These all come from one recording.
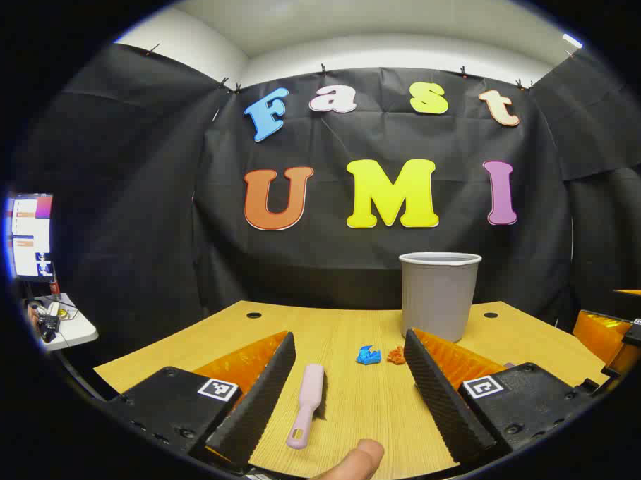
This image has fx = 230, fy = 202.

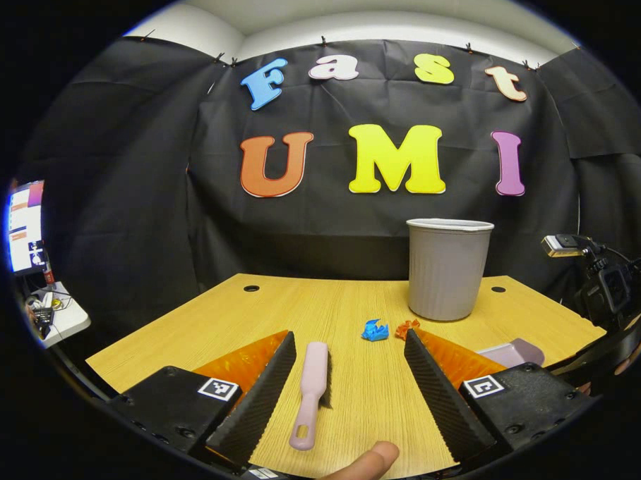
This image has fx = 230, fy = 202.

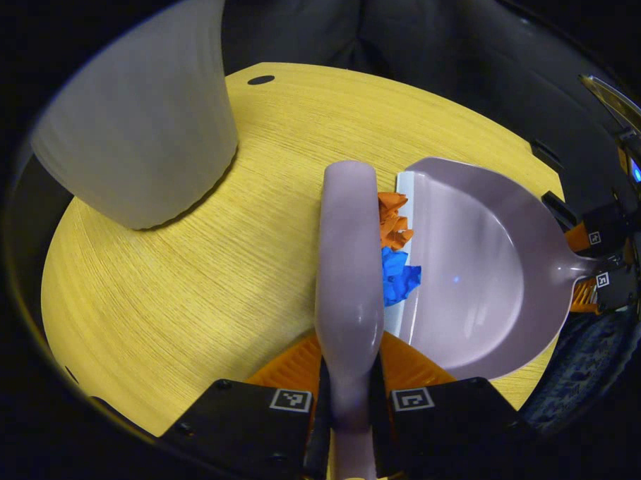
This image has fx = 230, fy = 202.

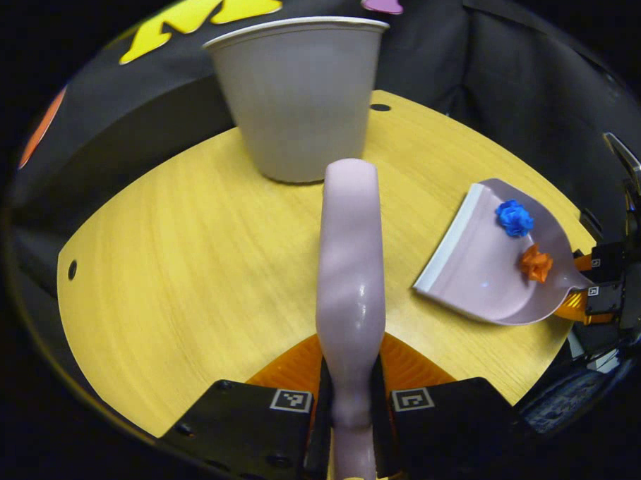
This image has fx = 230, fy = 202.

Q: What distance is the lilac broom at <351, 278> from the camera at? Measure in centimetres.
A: about 10 cm
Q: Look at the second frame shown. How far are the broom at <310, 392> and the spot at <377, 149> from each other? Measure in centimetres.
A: about 73 cm
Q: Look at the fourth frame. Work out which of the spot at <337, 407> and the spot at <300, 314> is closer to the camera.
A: the spot at <337, 407>
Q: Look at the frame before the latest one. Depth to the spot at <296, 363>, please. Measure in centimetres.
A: about 9 cm
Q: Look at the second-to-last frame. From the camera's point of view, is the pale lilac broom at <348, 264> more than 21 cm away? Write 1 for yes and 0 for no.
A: 0
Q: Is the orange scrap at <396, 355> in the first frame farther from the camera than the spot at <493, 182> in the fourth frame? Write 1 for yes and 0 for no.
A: 1
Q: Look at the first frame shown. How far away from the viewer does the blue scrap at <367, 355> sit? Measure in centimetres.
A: about 35 cm
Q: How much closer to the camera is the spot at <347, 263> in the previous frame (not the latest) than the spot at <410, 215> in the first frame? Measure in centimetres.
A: 58 cm
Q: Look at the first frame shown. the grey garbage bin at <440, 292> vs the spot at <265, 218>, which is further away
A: the spot at <265, 218>
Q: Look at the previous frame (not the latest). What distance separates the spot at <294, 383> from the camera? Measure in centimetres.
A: about 8 cm
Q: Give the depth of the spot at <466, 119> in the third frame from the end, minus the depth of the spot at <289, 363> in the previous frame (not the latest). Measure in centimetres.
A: 47 cm
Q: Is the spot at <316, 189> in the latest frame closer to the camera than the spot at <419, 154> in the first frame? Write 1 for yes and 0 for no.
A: 1
